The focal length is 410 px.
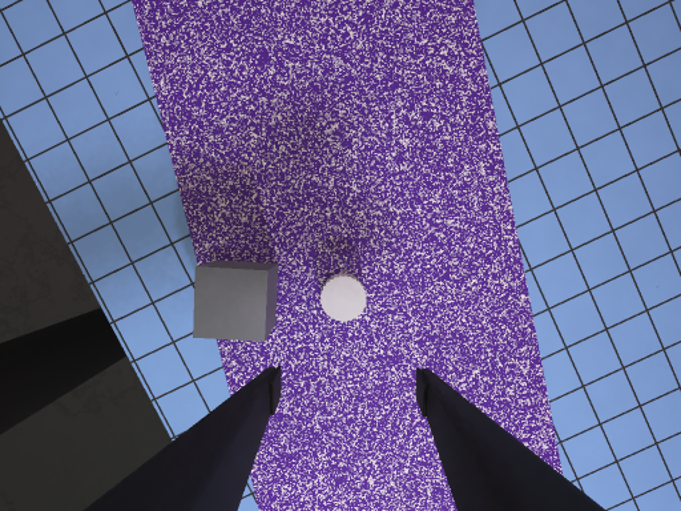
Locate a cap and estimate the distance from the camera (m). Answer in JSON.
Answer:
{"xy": [343, 297], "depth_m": 0.349}

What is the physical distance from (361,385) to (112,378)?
39.17 inches

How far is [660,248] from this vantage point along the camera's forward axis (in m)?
0.373

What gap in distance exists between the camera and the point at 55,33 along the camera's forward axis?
0.357 m

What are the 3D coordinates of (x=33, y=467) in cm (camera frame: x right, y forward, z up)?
(-83.8, 113.5, -58.0)

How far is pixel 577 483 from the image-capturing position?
15.34 inches

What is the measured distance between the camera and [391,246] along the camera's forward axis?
36.9cm

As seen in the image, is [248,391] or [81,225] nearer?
[248,391]

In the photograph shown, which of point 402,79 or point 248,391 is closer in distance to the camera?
point 248,391

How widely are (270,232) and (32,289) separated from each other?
3.457 ft

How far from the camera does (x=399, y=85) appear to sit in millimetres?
358

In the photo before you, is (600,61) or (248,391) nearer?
(248,391)

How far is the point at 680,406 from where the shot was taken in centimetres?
38.4

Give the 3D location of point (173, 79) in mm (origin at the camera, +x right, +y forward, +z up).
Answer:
(-144, 357, 152)

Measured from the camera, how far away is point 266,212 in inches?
14.42

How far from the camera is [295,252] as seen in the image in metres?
0.369

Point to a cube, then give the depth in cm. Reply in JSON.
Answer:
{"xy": [234, 300], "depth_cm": 31.6}

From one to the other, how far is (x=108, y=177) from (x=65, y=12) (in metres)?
0.143

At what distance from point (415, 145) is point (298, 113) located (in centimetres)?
10.5
